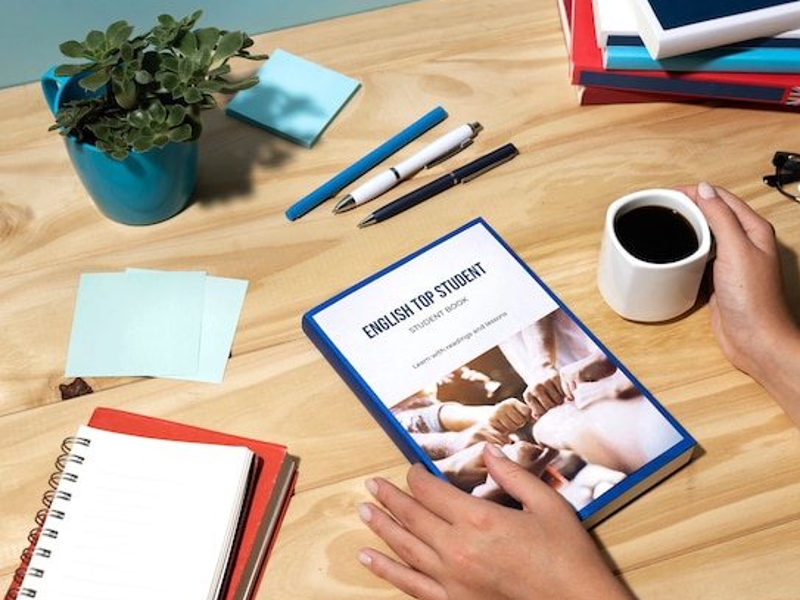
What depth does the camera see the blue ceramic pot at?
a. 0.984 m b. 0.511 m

a.

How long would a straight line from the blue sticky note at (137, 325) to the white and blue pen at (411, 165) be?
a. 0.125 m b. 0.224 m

b.

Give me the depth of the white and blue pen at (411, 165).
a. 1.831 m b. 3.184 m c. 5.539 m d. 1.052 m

d.

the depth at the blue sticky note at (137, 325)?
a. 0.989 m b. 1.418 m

a.

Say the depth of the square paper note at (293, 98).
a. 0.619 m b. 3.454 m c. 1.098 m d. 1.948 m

c.

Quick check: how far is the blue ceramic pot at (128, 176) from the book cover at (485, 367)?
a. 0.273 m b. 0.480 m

a.

